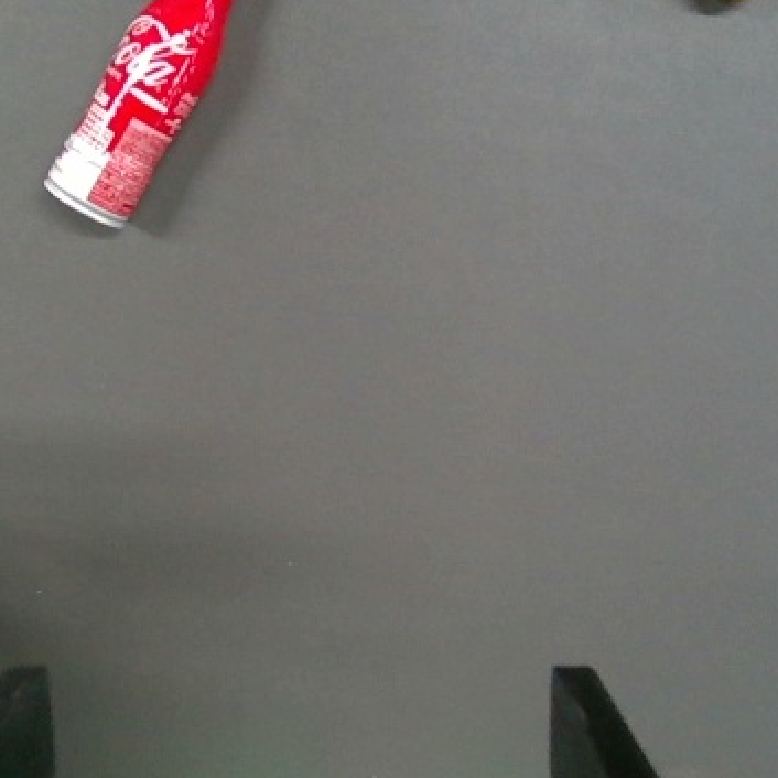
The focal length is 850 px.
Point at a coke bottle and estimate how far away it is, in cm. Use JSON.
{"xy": [166, 58], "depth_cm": 46.9}
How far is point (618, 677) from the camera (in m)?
0.60
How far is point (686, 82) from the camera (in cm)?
51.5
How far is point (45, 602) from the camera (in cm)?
59.2
